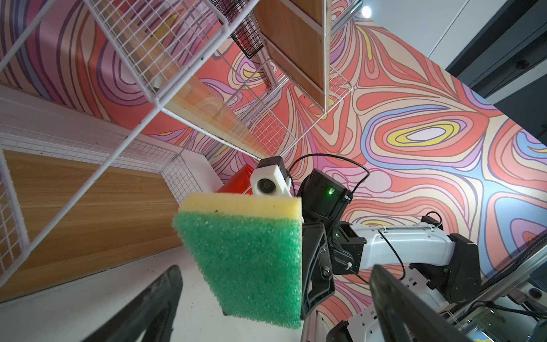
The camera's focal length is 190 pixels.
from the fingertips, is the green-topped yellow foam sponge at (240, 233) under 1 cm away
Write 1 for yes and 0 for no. 0
